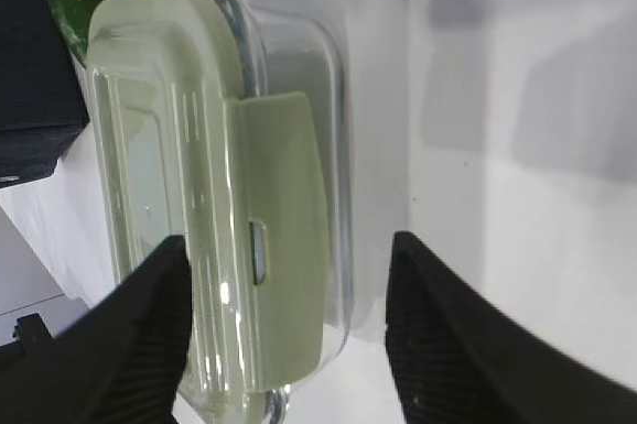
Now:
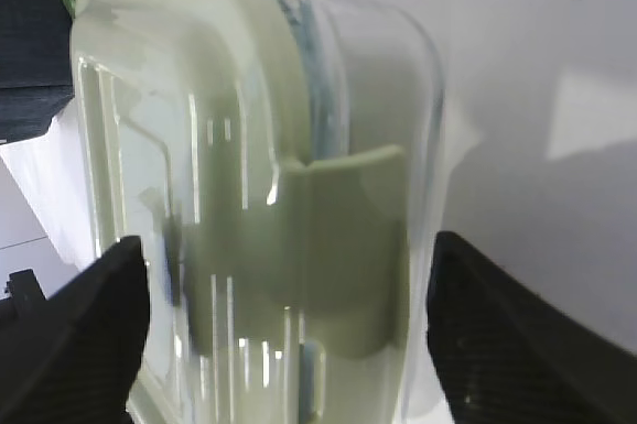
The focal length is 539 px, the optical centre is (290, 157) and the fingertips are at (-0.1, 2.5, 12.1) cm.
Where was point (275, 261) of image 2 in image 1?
[227, 163]
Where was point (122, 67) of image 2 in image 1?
[125, 67]
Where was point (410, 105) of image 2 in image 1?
[319, 80]
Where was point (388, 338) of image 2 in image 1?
[313, 221]
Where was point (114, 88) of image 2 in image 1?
[118, 86]
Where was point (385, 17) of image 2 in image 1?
[296, 21]
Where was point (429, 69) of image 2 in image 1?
[331, 55]
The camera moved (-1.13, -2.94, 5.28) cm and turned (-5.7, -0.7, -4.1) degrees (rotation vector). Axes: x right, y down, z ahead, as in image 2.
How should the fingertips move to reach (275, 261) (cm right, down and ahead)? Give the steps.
Same point in image 1: (227, 163)
Lens distortion: small
Corrected for the turn = (227, 163) rotated by (5.7, 0.7, 4.1) degrees = (235, 105)
Parallax in y = 105 − 261 = -156 px
Pixels from centre = 105 − 157 = -52 px
Depth = (focal length × move down − pixels from centre × move ahead) / parallax = (539 × (-2.94) − (-52) × 5.28) / (-156) = (-1584.66 − (-274.56)) / (-156) = -1310.1 / (-156) = 8.4 cm
Right of the camera = (x − centre x) × depth / focal length = (275 − 290) × 8.4 / 539 = -0.2 cm
Down from the camera = (y − centre y) × depth / focal length = (261 − 157) × 8.4 / 539 = 1.6 cm
Offset = (right, down, depth) − fingertips = (-0.2, 1.6, 8.4) − (-0.1, 2.5, 12.1) = (-0.1, -0.9, -3.7) cm
Between the fingers? no
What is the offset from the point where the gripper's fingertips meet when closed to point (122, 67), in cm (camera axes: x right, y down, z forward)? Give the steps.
Same point in image 1: (125, 67)
Lens distortion: small
Corrected for the turn = (125, 67) rotated by (5.7, 0.7, 4.1) degrees = (137, 0)
Parallax in y = 0 − 67 = -67 px
Pixels from centre = 0 − 157 = -157 px
Depth = (focal length × move down − pixels from centre × move ahead) / parallax = (539 × (-2.94) − (-157) × 5.28) / (-67) = (-1584.66 − (-828.96)) / (-67) = -755.7 / (-67) = 11.3 cm
Right of the camera = (x − centre x) × depth / focal length = (122 − 290) × 11.3 / 539 = -3.5 cm
Down from the camera = (y − centre y) × depth / focal length = (67 − 157) × 11.3 / 539 = -1.9 cm
Offset = (right, down, depth) − fingertips = (-3.5, -1.9, 11.3) − (-0.1, 2.5, 12.1) = (-3.4, -4.4, -0.8) cm
Between the fingers? no
